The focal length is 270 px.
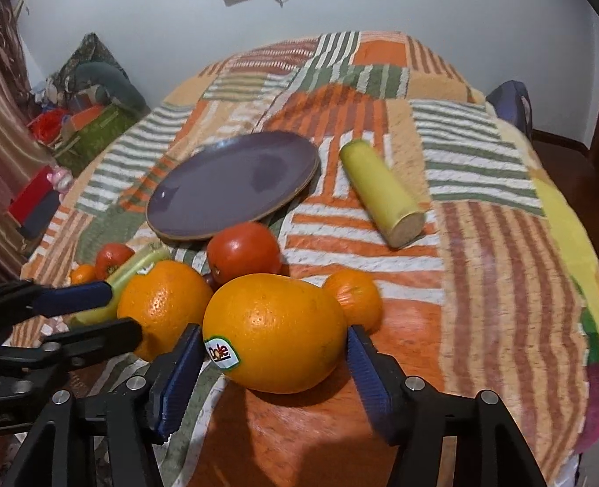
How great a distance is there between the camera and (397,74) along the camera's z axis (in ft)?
1.29

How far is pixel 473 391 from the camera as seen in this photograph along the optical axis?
11.2cm

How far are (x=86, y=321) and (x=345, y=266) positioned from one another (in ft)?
0.66

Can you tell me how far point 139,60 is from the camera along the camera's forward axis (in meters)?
1.11

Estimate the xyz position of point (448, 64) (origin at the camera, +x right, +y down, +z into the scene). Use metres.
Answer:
(0.351, -0.414, 0.456)

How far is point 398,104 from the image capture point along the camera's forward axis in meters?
0.32

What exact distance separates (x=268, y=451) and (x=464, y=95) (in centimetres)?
56.9

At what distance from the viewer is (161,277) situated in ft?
0.46

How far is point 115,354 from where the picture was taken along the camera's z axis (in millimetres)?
99

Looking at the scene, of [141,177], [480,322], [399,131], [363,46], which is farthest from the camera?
[363,46]

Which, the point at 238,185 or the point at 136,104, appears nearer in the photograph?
the point at 238,185

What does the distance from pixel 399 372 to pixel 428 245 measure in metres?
0.12

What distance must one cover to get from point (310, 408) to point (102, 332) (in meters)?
0.10

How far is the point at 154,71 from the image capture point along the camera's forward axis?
118.4 cm

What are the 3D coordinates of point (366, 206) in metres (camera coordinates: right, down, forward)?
(0.053, -0.030, 0.210)

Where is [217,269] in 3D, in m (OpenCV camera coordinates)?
(-0.053, 0.017, 0.169)

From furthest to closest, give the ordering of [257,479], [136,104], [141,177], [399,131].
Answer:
[136,104], [141,177], [399,131], [257,479]

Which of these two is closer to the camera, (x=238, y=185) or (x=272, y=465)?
(x=272, y=465)

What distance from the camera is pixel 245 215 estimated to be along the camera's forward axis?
0.23 meters

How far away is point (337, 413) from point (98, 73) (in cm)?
181.6

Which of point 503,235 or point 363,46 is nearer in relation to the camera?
point 503,235

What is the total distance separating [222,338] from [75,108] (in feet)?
5.74

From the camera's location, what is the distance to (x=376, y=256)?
18.6cm
